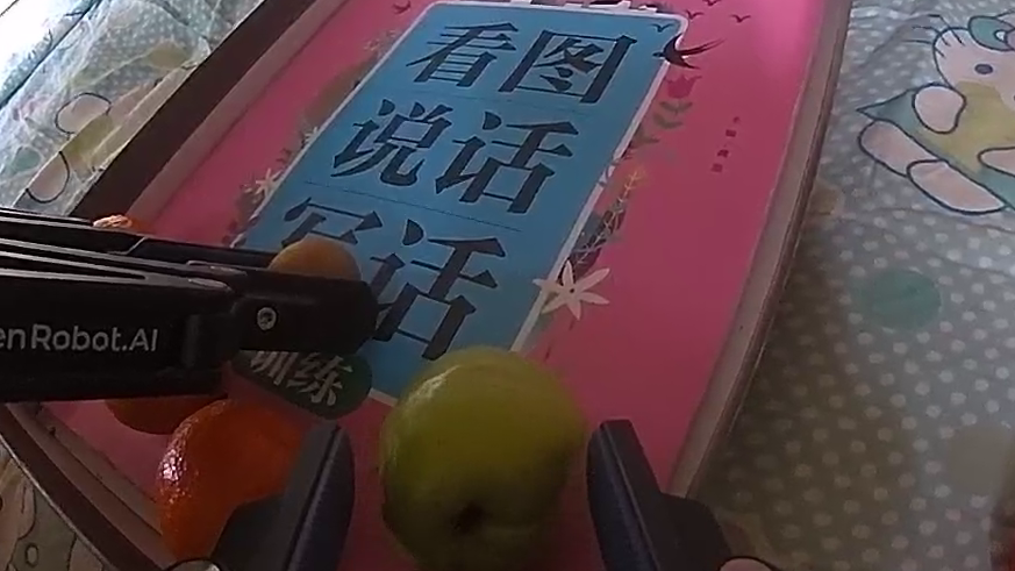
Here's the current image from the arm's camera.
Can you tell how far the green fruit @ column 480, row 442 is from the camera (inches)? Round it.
5
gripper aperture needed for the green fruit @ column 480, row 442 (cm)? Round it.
4
